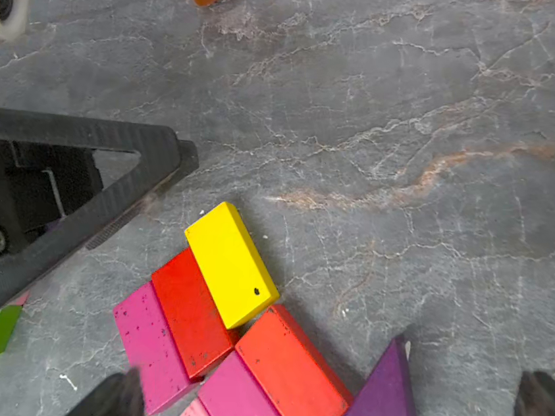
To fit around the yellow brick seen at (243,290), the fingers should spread 3.3 centimetres.
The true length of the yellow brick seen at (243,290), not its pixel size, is 6.2 centimetres.
